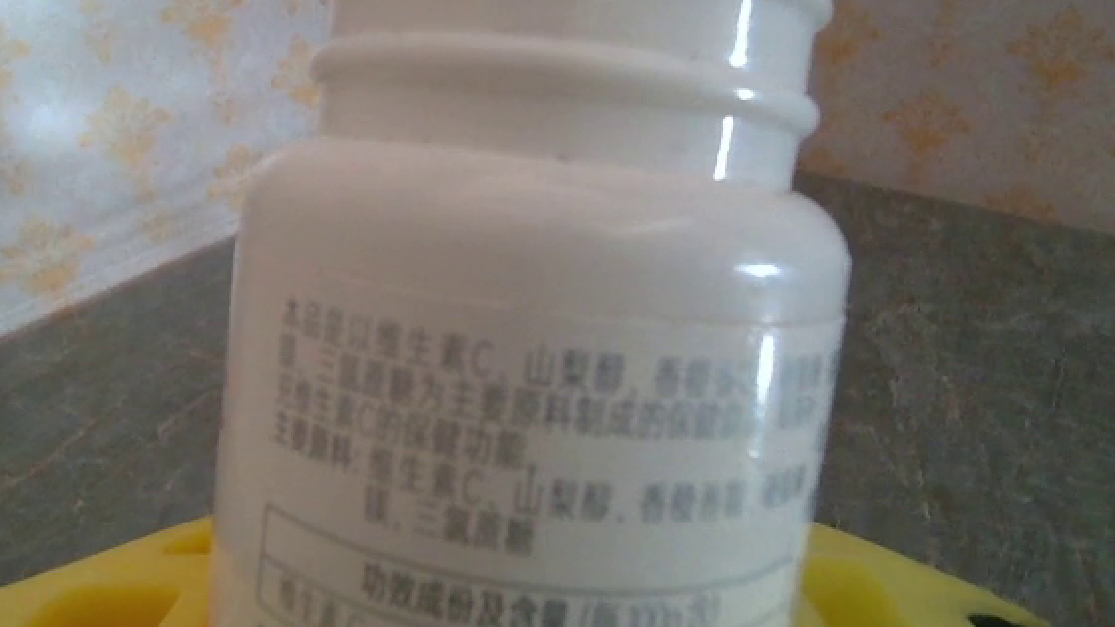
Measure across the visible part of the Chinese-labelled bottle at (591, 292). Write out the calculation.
True size ≈ 4.6 cm
Edge pixels: (233, 264), (844, 313)
Size in pixels = √((844 - 233)² + (313 - 264)²) = 613 px
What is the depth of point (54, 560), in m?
0.313
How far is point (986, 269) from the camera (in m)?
0.459
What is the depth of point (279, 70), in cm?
57.4
